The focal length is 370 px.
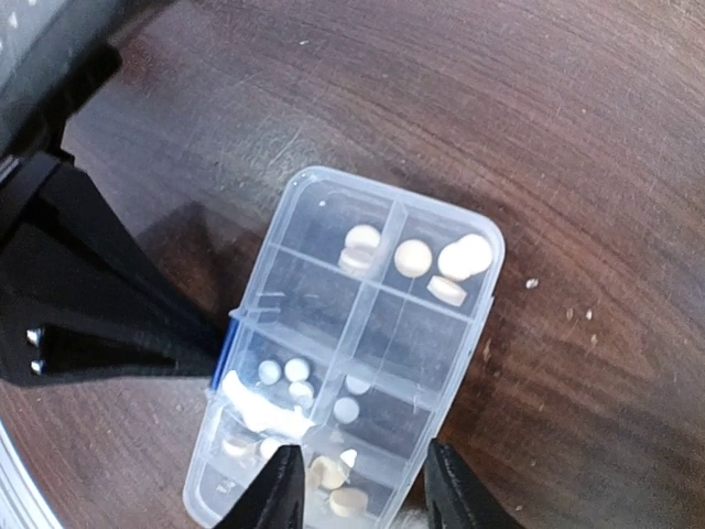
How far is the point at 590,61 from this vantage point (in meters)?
0.109

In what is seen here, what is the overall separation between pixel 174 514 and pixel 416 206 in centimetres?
16.4

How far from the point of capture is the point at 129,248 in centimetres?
9.6

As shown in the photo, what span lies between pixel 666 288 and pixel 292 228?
12.5 centimetres

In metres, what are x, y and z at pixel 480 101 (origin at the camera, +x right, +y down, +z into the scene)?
(0.043, -0.056, 0.118)

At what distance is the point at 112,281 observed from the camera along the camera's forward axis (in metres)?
0.086

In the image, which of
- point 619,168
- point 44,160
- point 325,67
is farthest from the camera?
point 325,67

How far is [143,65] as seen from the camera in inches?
6.64

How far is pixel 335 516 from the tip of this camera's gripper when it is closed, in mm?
28

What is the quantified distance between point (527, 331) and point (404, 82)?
0.314 feet

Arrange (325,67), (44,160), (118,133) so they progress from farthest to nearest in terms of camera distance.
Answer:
1. (118,133)
2. (325,67)
3. (44,160)

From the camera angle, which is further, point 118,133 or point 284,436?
point 118,133

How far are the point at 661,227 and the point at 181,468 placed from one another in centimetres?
20.4

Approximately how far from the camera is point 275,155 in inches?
5.31

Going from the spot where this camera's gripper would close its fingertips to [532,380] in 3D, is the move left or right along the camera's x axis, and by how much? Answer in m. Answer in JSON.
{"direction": "right", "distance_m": 0.052}

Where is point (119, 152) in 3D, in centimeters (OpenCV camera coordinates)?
(-12.4, -5.7, 16.1)

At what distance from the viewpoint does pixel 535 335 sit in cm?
10.4

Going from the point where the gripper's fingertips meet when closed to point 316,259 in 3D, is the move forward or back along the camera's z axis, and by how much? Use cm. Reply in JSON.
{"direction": "forward", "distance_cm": 2.3}

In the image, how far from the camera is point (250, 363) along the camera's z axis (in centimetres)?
11.0

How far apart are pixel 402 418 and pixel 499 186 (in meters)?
0.078

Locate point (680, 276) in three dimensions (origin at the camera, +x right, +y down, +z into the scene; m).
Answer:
(0.107, 0.005, 0.092)

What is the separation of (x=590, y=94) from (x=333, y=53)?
101 mm

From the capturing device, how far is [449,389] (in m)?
0.103

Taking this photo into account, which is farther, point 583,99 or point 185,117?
point 185,117

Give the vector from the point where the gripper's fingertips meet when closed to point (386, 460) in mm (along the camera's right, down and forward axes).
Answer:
(7, 4, 8)

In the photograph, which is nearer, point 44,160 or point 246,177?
point 44,160

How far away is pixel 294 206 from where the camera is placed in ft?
0.374
